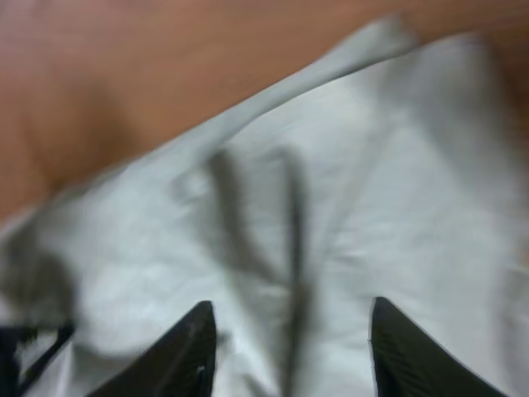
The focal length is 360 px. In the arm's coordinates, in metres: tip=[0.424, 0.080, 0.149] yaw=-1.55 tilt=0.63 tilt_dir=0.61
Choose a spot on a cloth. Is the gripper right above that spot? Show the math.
Cloth: at (305, 221)
Where the gripper would land: (378, 267)
Offset right in the image ~ -0.052 m
Offset up in the image ~ 0.031 m
Image right, in the arm's axes = (cos(yaw), sin(yaw)) = (cos(-1.55), sin(-1.55)) = (0.021, -1.000)
Image up, in the arm's axes = (-sin(yaw), cos(yaw)) = (1.000, 0.021)
Move = offset right * image right + offset up * image up = -0.052 * (0.021, -1.000) + 0.031 * (1.000, 0.021) = (0.030, 0.053) m
Goal = tip + move = (0.424, 0.080) + (0.030, 0.053) = (0.454, 0.133) m
Distance to move = sqrt(0.030**2 + 0.053**2) = 0.061 m
Lined up (within 0.02 m)? 0.061 >= 0.02, so no
